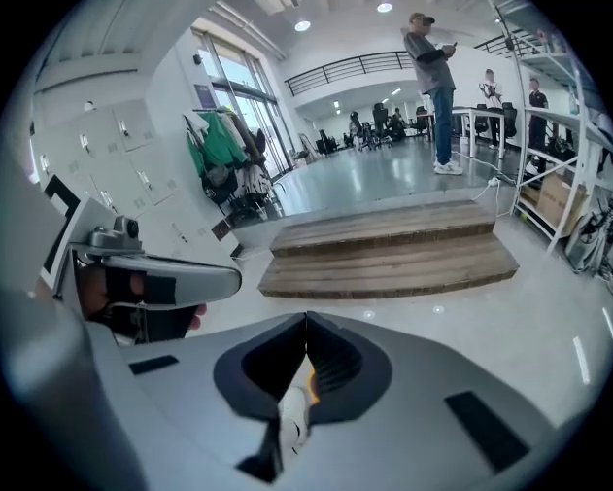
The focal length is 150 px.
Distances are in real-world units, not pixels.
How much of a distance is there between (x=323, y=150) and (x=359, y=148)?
99.38 inches

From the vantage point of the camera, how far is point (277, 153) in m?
3.54

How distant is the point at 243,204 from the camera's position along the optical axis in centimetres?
169.5

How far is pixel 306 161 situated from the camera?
165.09 inches

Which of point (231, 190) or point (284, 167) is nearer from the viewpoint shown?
point (231, 190)

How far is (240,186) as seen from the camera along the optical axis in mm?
1845

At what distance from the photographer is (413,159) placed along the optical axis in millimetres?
1664

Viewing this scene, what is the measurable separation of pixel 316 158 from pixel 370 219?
14.922 feet

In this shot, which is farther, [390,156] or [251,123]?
[251,123]

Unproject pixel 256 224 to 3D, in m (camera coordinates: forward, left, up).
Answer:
(1.533, 0.536, 0.231)

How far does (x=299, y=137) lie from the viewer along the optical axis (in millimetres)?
4259

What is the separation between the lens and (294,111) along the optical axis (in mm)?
4125

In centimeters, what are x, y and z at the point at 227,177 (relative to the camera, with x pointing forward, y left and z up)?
(137.3, 84.0, 72.3)

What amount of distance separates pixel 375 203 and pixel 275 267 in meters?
0.96

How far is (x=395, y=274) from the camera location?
752mm

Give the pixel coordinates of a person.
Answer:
(434, 65)

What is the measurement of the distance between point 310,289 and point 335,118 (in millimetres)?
7066

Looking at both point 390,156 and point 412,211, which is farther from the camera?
point 390,156
